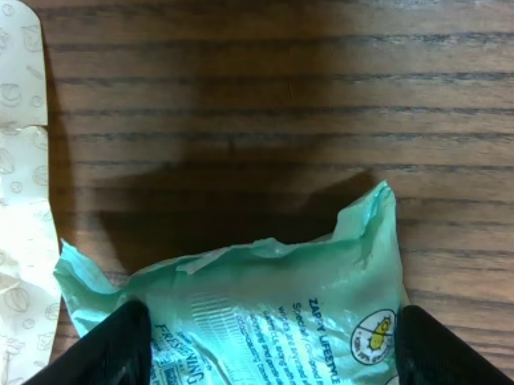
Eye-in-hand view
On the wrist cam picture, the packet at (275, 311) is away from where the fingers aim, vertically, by 0.7 centimetres up.
